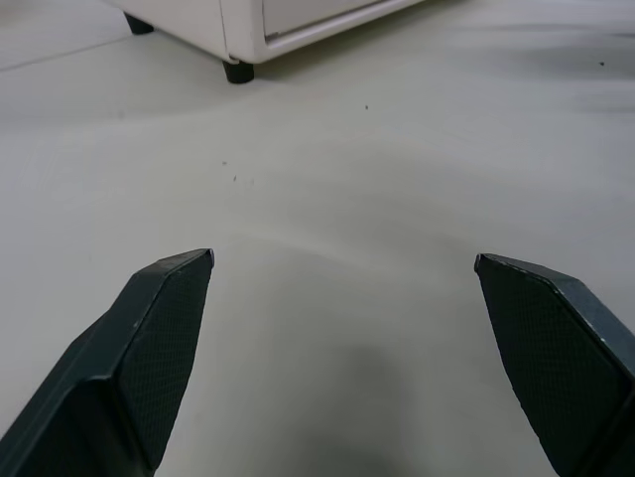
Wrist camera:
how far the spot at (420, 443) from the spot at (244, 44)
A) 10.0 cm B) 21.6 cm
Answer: B)
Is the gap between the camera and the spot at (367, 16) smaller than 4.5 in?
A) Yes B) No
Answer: B)
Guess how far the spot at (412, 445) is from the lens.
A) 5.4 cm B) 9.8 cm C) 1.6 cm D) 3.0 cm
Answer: B)
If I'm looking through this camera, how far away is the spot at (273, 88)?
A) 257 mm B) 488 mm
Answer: A)
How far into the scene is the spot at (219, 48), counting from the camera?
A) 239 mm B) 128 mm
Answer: A)
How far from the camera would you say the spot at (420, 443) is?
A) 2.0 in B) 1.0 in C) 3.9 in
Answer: C)
